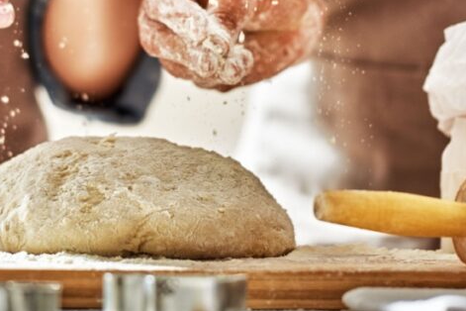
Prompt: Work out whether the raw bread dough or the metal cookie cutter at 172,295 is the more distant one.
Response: raw bread dough

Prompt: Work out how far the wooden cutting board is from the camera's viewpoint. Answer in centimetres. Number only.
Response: 103.4

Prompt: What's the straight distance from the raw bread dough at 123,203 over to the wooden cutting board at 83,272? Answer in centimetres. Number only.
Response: 9.7

